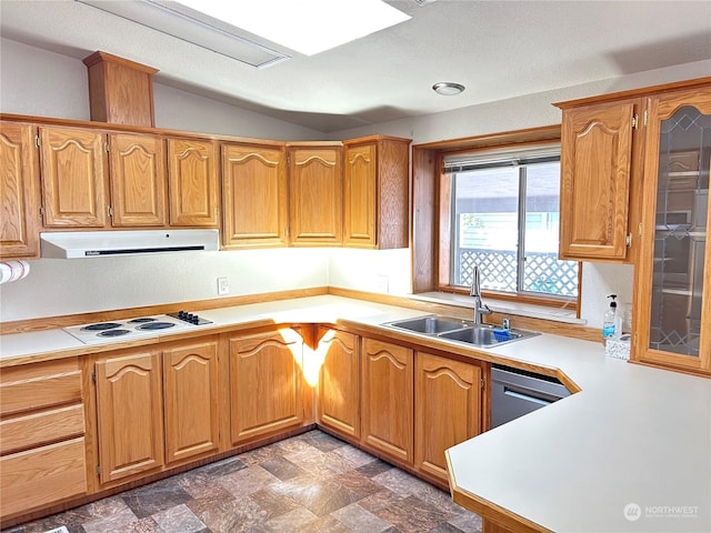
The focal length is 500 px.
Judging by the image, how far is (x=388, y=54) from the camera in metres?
2.56

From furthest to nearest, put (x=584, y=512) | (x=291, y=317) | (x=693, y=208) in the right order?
(x=291, y=317) > (x=693, y=208) > (x=584, y=512)

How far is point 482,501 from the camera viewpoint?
1.21 meters

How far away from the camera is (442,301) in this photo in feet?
11.2

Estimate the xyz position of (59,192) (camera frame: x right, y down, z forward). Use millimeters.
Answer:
(-1599, -399, 2727)

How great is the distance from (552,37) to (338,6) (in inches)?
36.9

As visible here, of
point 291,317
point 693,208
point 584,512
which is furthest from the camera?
point 291,317

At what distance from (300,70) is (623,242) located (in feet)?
6.41

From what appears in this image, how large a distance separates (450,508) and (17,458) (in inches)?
85.9

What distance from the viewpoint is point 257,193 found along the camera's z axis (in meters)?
3.55

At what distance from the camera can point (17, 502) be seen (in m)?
2.46

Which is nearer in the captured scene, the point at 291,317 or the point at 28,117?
the point at 28,117

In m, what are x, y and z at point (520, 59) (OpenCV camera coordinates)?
(0.81, -1.01, 2.47)

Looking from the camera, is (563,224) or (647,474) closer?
(647,474)

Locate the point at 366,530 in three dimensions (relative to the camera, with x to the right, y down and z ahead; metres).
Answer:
(0.05, 1.31, 2.50)

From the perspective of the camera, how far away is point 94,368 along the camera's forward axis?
8.73 ft

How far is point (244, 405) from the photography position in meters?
3.26

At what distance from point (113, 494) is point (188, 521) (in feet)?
1.83

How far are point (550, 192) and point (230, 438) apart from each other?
253cm

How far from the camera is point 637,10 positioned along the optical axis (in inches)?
74.9

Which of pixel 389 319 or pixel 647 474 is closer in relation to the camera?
pixel 647 474

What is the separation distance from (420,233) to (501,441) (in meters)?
2.28

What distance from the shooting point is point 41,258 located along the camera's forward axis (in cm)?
273
